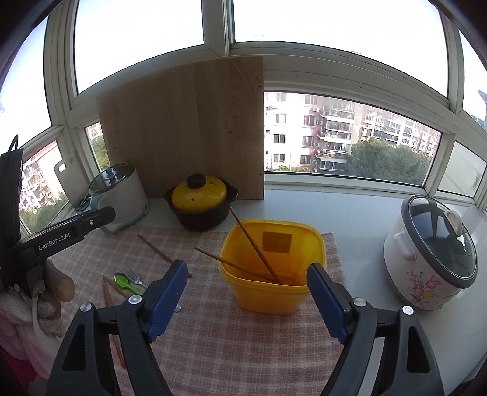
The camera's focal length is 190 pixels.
What would the yellow lid located at x=200, y=193 measure tip to tip?
14.4 centimetres

What distance is there between the green spoon located at x=120, y=279 and the yellow lid located at x=200, y=193?
29.3 centimetres

How far is the yellow lid located at x=200, y=193 from me, looking through this camera?
44.3 centimetres

Find the distance between the green spoon located at x=120, y=279 and the camera.
35.4 centimetres

